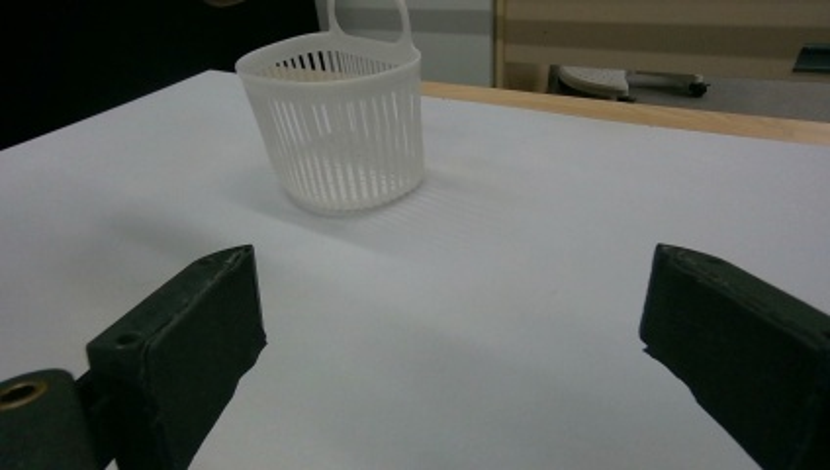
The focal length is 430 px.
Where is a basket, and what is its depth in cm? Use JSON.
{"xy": [337, 126], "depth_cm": 26.0}
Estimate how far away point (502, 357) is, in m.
0.197
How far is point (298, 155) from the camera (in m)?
0.281
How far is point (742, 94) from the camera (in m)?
1.716
